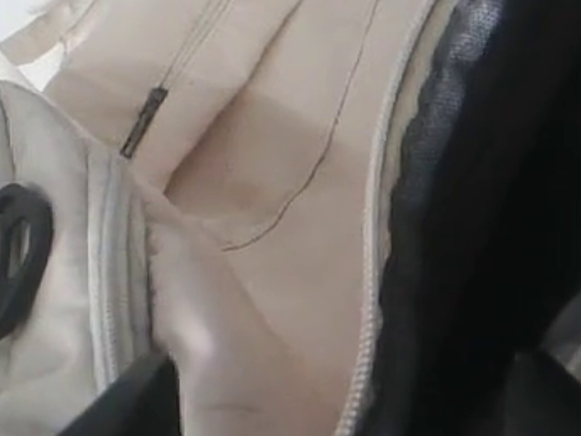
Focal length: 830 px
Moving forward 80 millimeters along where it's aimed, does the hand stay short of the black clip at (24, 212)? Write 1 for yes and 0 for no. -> 1
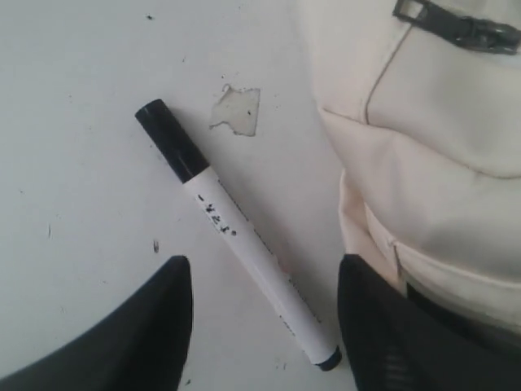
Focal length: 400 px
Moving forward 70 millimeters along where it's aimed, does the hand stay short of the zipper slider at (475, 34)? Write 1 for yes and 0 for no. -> 0
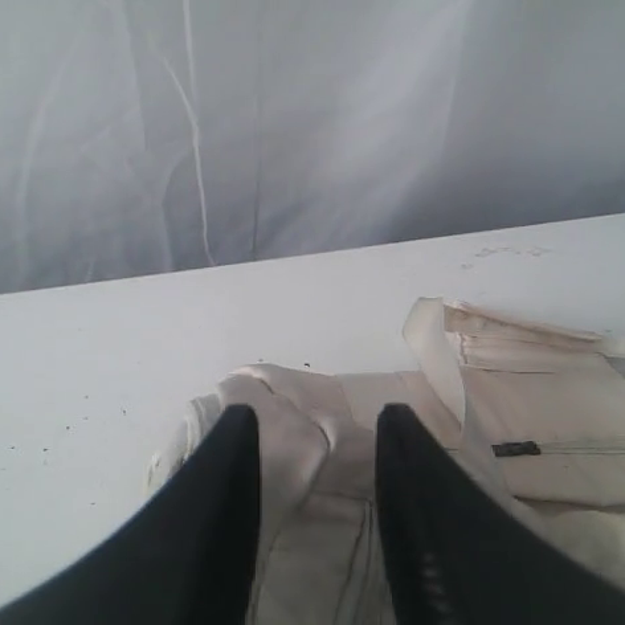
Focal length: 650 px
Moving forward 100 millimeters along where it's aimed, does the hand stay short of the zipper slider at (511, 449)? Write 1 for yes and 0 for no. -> 1
